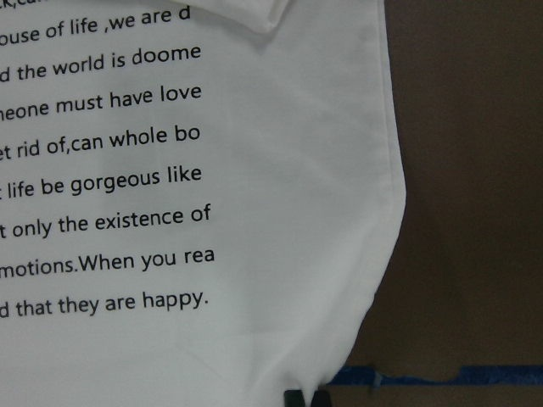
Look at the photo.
Query: Find the depth of the point at <258, 280>.
Options: 0.113 meters | 0.060 meters | 0.211 meters
Result: 0.211 meters
Query: Find the depth of the point at <109, 269>.
Options: 0.218 meters | 0.074 meters | 0.373 meters | 0.127 meters
Result: 0.218 meters
Query: Find the depth of the point at <156, 335>.
Options: 0.215 meters | 0.106 meters | 0.437 meters
Result: 0.215 meters
Query: Find the depth of the point at <42, 125>.
Options: 0.360 meters | 0.223 meters | 0.138 meters | 0.579 meters
Result: 0.223 meters
Query: Find the depth of the point at <233, 352>.
Options: 0.211 meters | 0.427 meters | 0.104 meters
Result: 0.211 meters
Query: Find the depth of the point at <193, 140>.
Options: 0.349 meters | 0.216 meters
Result: 0.216 meters
Query: Are the camera and the point at <128, 58> separated by more than 0.5 meters?
Options: Yes | No
Result: No
Query: how far apart the point at <258, 280> and the point at <128, 58>
Options: 0.143 meters | 0.304 meters
Result: 0.143 meters
